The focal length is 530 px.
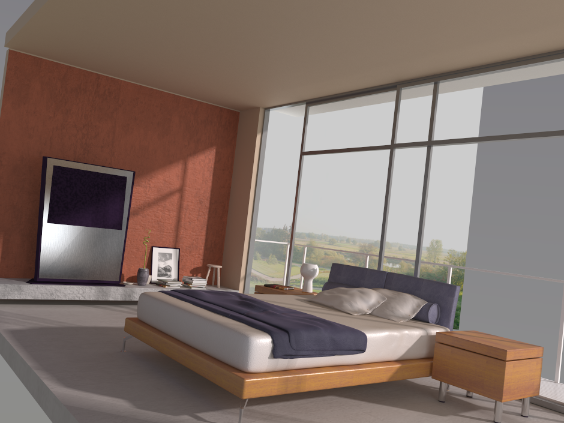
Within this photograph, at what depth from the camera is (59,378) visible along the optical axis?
3869 mm

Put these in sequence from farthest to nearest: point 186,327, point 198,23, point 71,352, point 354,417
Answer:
point 198,23 → point 71,352 → point 186,327 → point 354,417

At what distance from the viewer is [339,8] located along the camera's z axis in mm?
4469

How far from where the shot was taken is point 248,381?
333 cm

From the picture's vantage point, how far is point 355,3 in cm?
433

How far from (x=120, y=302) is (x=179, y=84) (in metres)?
3.20

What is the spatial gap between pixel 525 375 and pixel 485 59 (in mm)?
2988

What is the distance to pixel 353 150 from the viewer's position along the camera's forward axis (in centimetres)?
681

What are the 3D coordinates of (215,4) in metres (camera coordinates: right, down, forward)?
(-0.59, -1.81, 4.66)

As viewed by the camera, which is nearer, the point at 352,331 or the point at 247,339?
the point at 247,339

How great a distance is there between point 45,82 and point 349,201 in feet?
63.4

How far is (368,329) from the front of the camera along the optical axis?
4.18 metres

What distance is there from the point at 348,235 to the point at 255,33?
20.3 m

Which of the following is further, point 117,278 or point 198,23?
point 117,278

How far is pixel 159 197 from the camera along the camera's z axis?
26.2ft

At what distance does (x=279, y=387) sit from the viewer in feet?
11.4

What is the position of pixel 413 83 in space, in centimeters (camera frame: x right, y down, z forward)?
(150, -147, 613)

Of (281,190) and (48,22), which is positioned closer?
(48,22)

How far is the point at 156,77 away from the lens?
730 centimetres

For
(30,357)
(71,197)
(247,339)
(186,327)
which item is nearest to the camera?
(247,339)

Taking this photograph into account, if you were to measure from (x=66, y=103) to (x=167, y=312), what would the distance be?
4.11 meters

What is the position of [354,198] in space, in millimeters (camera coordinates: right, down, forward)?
(3416, -623, 25168)

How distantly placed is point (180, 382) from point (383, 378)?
1.57 meters
